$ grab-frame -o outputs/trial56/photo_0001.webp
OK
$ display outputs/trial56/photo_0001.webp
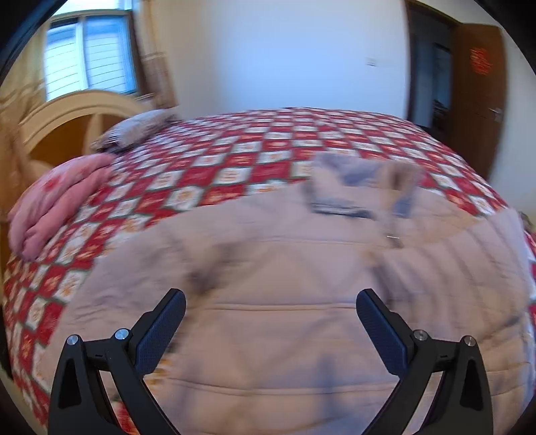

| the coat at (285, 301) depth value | 186mm |
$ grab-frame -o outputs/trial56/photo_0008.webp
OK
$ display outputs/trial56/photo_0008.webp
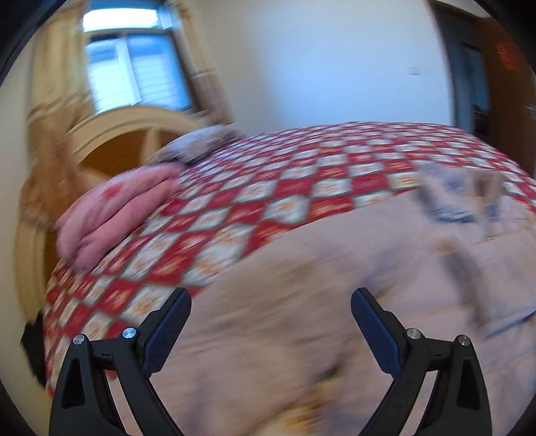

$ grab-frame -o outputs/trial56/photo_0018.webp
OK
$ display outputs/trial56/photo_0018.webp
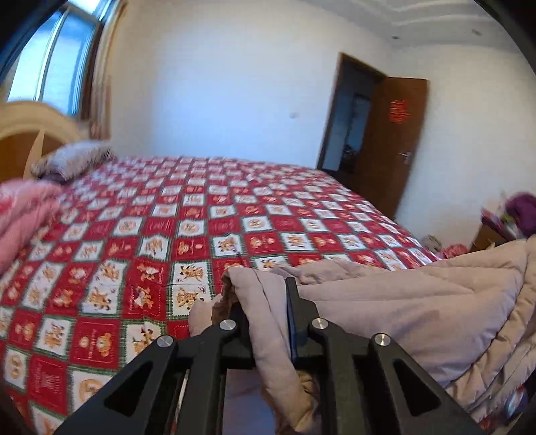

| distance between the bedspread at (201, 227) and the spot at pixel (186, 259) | 144mm |
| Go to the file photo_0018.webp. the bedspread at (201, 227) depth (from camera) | 564mm |
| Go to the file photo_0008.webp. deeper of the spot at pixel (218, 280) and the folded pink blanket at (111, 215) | The folded pink blanket at (111, 215) |
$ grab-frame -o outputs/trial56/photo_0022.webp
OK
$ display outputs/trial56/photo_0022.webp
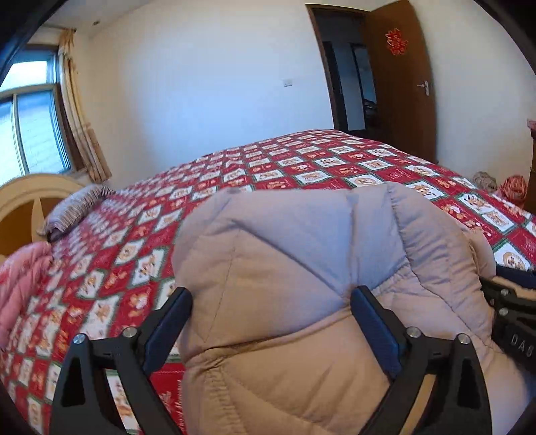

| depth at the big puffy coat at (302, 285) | 100mm |
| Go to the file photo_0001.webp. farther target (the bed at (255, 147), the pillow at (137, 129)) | The pillow |
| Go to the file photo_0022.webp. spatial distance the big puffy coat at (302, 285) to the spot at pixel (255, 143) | 1220mm |
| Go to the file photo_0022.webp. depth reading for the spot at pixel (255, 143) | 1179mm |
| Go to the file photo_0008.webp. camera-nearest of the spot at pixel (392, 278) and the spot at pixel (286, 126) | The spot at pixel (392, 278) |
